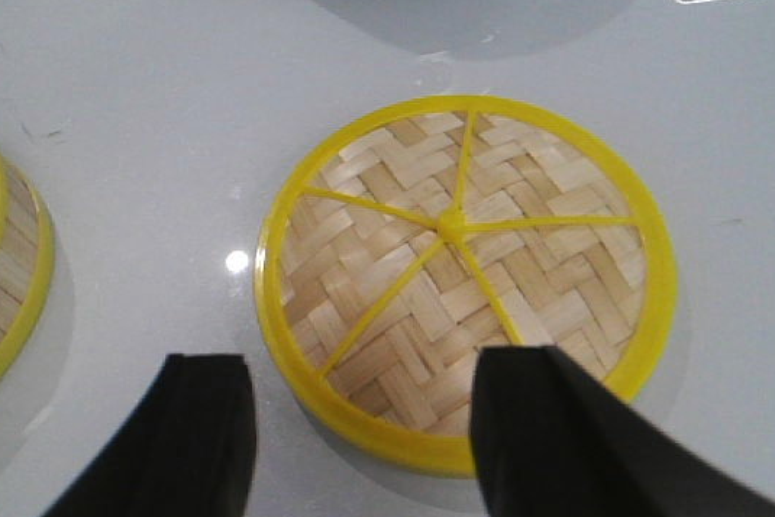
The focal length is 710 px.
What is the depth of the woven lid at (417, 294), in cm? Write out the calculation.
Physical size ≈ 21.8 cm
Opposite edges: (277, 362), (643, 187)
Size in pixels = √((643 − 277)² + (362 − 187)²) = 406 px
Distance = focal length × physical size / size in pixels = 710 × 21.8 / 406 = 38.1 cm
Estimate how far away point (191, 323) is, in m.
0.407
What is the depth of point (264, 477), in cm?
35.6
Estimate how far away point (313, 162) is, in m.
0.430
